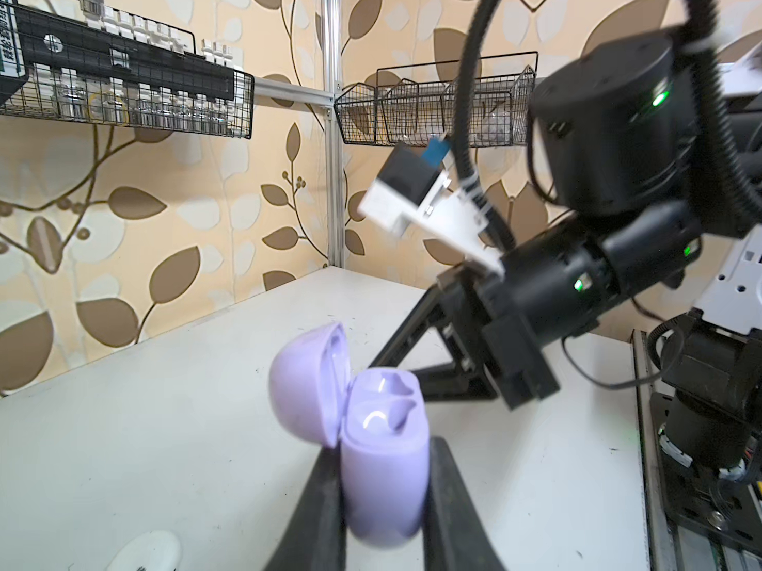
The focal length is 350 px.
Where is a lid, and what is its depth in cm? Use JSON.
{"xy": [309, 372], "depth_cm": 8.1}
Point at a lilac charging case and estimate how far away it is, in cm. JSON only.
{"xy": [378, 421], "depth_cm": 7.8}
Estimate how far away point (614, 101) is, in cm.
15.3
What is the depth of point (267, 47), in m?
0.720
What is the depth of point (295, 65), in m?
0.786
